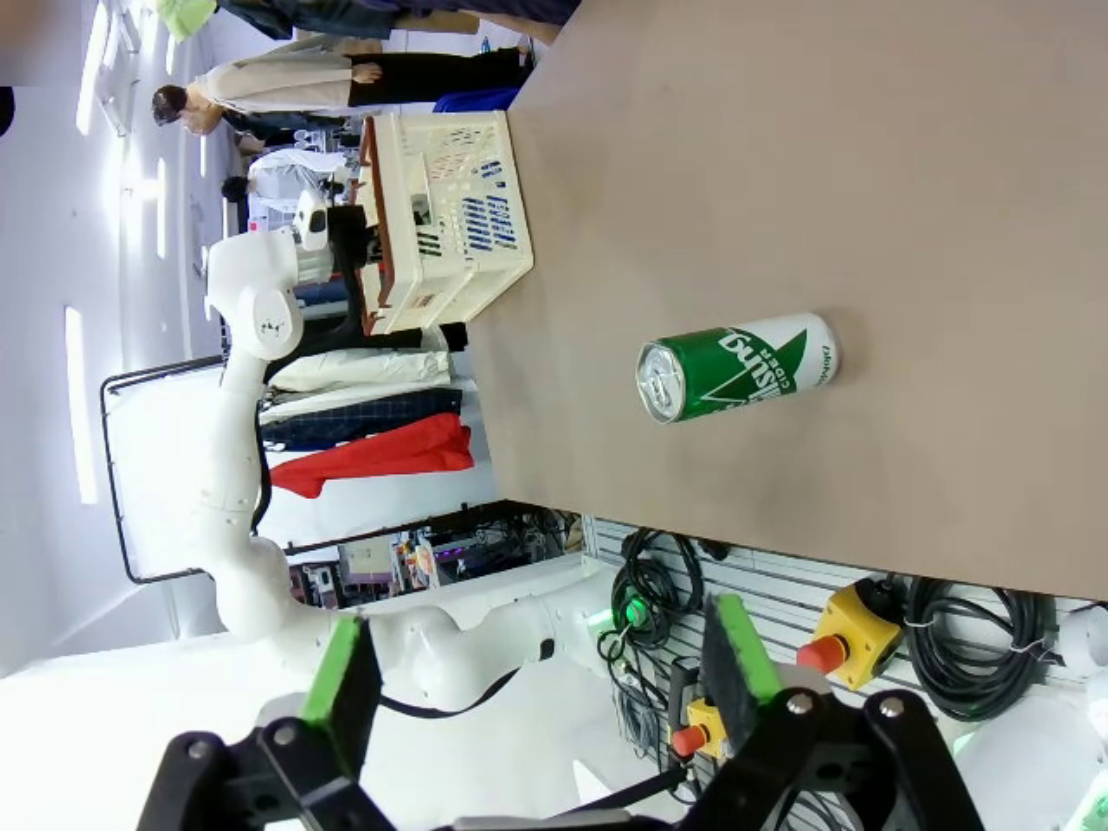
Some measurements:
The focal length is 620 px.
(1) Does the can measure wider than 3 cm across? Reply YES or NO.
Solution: YES
